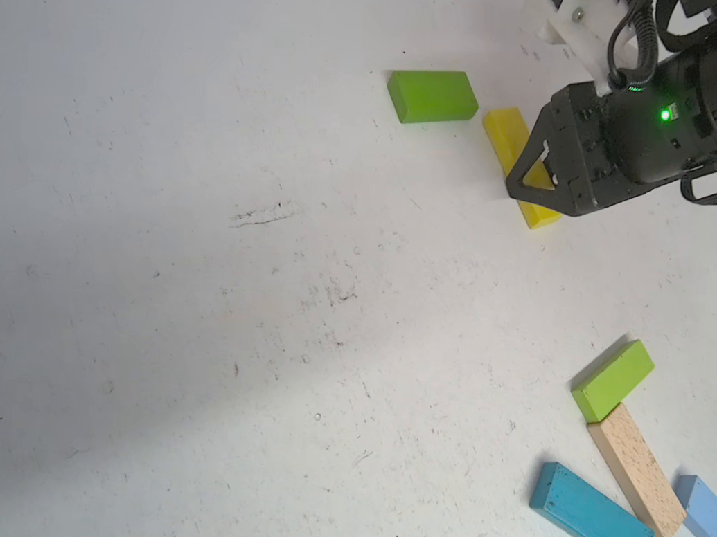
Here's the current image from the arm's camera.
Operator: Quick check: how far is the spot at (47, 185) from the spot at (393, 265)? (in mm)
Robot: 177 mm.
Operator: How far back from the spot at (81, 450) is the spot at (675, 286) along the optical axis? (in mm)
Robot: 150 mm.
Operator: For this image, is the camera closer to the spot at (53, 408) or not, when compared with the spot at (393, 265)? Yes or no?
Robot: Yes.
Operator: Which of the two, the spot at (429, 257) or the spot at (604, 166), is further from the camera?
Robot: The spot at (429, 257).
